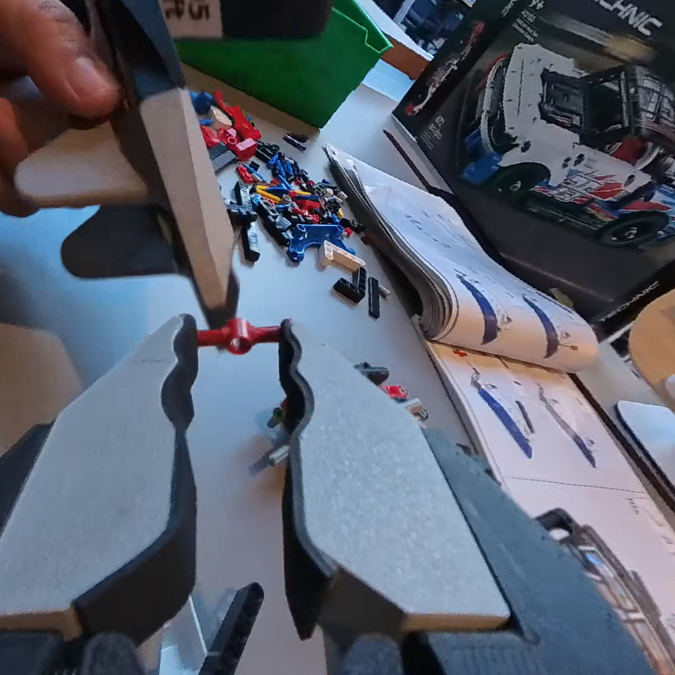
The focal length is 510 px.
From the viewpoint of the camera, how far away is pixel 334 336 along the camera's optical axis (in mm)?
341

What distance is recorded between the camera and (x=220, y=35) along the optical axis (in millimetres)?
232

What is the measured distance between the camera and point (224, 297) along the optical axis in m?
0.143

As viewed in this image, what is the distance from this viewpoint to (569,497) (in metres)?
0.380

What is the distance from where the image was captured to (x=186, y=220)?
0.468 ft

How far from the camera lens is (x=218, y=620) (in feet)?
0.564

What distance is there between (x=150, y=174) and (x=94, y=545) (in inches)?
4.51

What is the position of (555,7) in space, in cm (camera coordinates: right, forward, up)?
(23.4, 68.3, 37.6)

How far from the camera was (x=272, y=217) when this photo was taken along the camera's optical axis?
381 millimetres

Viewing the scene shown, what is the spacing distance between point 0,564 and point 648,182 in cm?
64.0

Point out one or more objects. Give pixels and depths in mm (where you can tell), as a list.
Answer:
- open instruction booklet [454,267]
- black beam [237,628]: 157 mm
- small red axle connector [237,334]: 142 mm

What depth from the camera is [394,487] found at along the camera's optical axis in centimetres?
8.4

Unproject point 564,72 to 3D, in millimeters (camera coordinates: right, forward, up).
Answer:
(238, 661, 294)

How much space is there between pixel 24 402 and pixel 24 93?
112 millimetres
